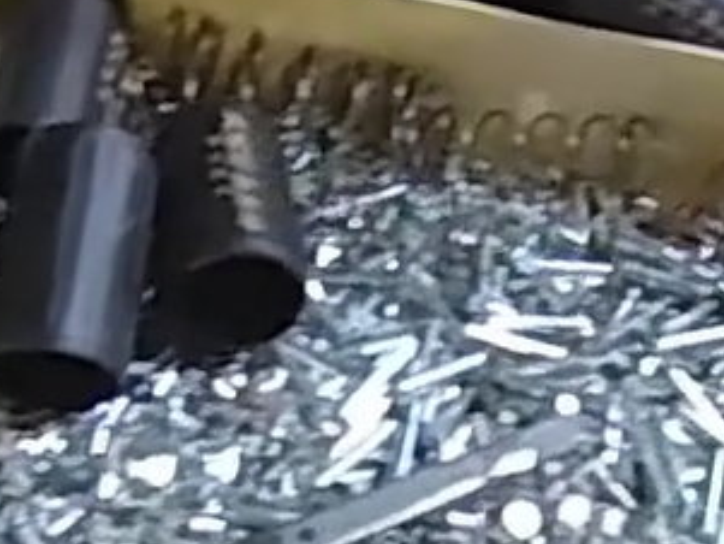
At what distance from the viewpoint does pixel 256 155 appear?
1.356 ft

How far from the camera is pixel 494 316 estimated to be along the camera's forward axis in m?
0.421

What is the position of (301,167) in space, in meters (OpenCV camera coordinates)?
(-0.016, -0.029, 0.457)

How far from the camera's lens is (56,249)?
1.263 ft

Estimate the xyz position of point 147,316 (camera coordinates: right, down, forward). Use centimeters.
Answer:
(-5.2, 1.1, 40.9)

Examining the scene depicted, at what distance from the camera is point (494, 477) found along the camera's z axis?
15.09 inches

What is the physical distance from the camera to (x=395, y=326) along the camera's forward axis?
0.419 meters

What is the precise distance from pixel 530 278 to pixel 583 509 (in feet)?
0.261

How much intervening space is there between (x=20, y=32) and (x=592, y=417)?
18.6 centimetres

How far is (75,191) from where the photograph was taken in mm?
392

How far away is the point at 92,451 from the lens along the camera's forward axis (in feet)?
1.281

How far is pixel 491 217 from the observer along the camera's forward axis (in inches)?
17.74

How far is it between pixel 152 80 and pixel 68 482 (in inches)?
4.72

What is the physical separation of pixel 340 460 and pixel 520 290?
0.079 meters

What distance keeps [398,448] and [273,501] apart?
0.033 meters

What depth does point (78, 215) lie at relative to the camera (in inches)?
15.36

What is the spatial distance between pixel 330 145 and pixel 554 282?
0.075m

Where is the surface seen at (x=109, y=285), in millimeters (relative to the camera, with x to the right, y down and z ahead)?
(-58, 3, 388)

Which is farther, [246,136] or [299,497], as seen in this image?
[246,136]
